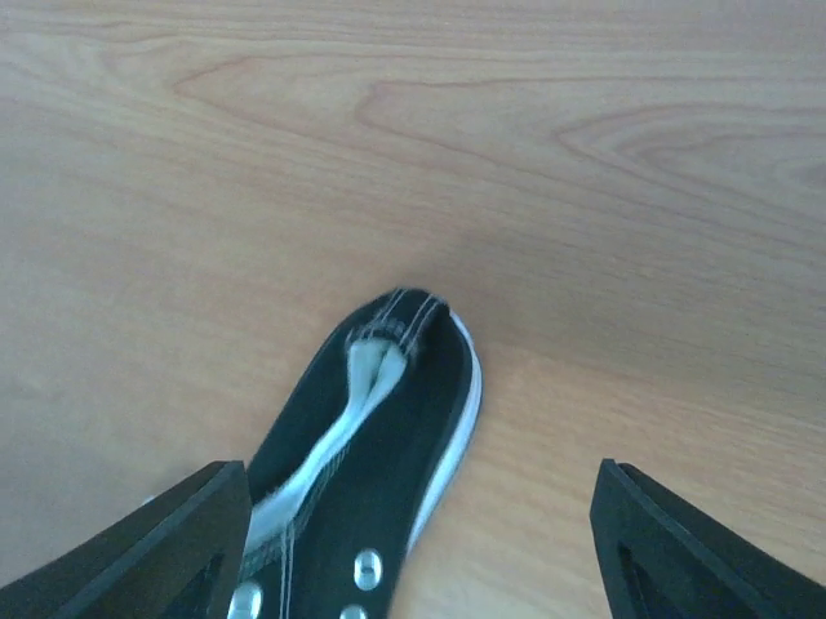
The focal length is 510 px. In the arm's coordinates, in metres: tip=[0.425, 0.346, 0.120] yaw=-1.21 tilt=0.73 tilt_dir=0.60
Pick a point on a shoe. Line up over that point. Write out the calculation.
Shoe: at (356, 461)
Spot straight below the gripper: (474, 464)
Error right in the picture ≈ -0.033 m
Error up in the picture ≈ 0.002 m
Picture right, in the arm's axes = (cos(yaw), sin(yaw)) = (cos(-1.21), sin(-1.21)) = (0.353, -0.936)
Picture up, in the arm's axes = (-sin(yaw), cos(yaw)) = (0.936, 0.353)
Move = error right × picture right + error up × picture up = -0.033 × (0.353, -0.936) + 0.002 × (0.936, 0.353) = (-0.010, 0.032) m
New position = tip + move = (0.425, 0.346) + (-0.010, 0.032) = (0.415, 0.378) m
Distance to move = √((-0.010)² + 0.032²) = 0.034 m
Lined up to begin with (within 0.02 m)? 0.034 ≥ 0.02, so no
